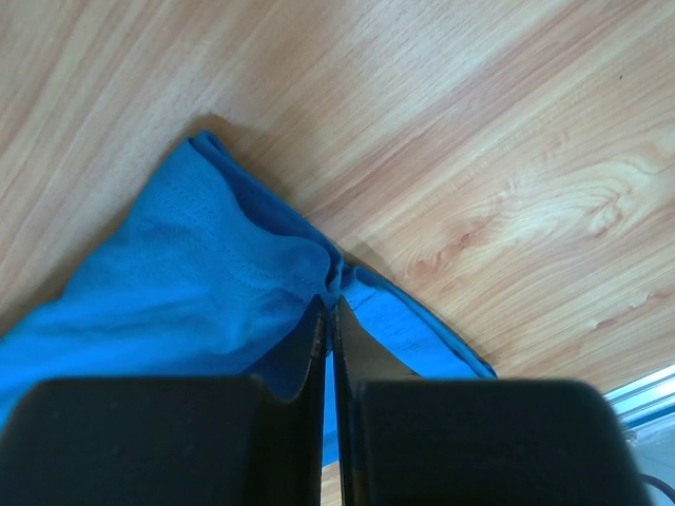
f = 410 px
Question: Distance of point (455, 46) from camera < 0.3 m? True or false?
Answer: True

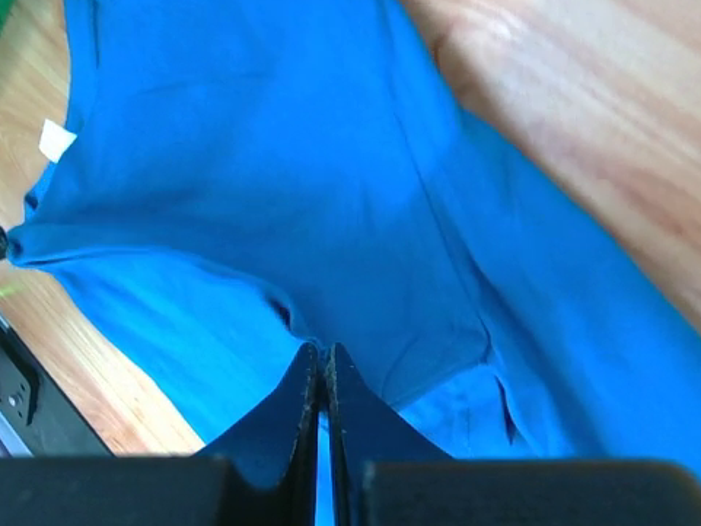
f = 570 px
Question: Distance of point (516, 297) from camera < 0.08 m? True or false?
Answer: False

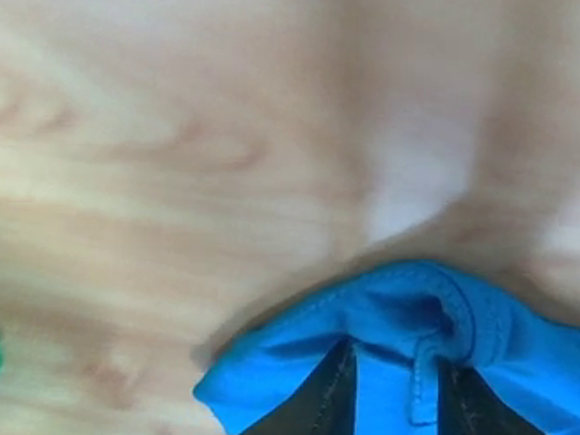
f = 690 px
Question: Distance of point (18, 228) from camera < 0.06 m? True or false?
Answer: False

